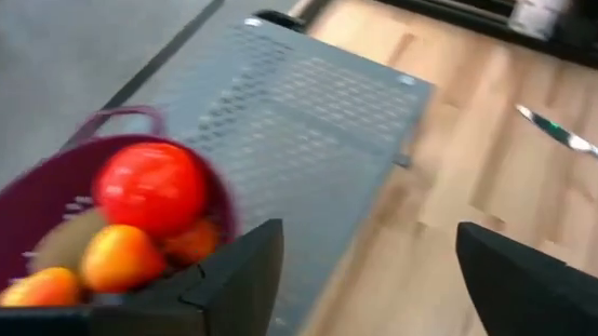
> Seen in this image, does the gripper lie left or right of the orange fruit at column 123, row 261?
right
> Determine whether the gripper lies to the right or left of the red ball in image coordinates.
right
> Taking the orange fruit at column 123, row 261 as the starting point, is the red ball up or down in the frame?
up
